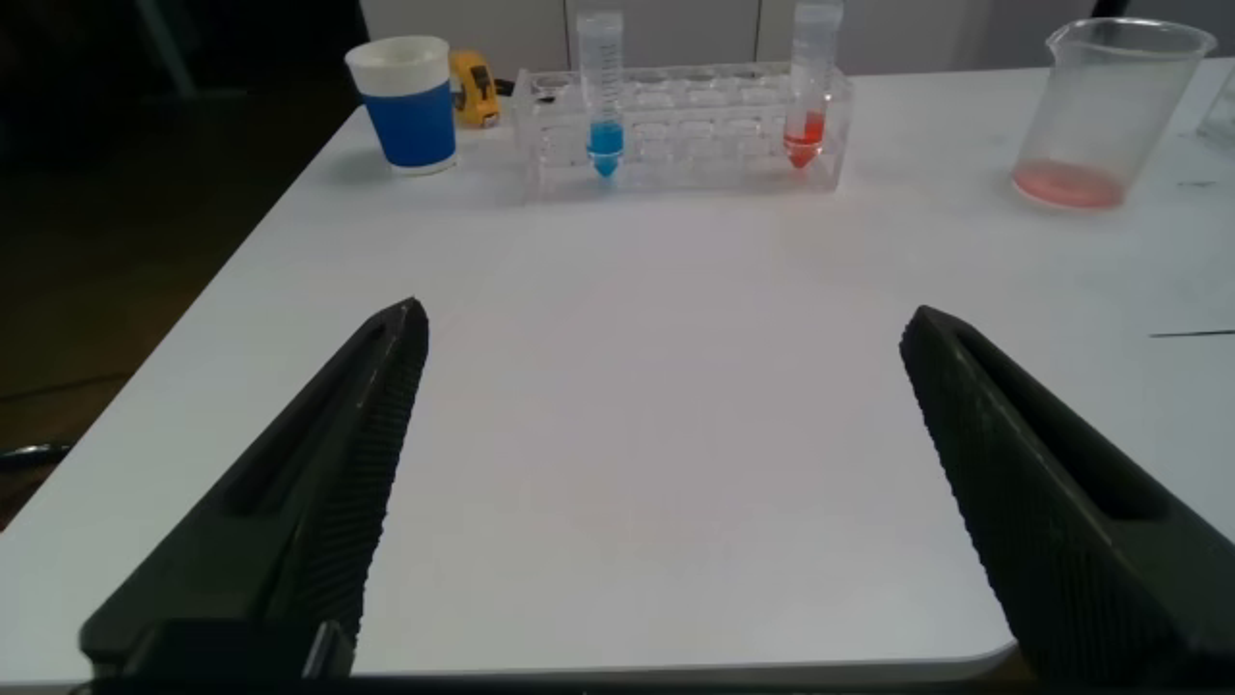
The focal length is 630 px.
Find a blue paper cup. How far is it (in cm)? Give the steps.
Position in the image: (400, 66)
Opposite edges: (396, 37), (405, 172)
Size in the image = √((405 − 396)² + (172 − 37)²) = 135 px
True size ≈ 10.6 cm
Depth = focal length × true size ÷ size in the image = 630 × 10.6 ÷ 135 = 49.5 cm
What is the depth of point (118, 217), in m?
2.065
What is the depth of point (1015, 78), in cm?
61.4
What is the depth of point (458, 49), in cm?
120.0
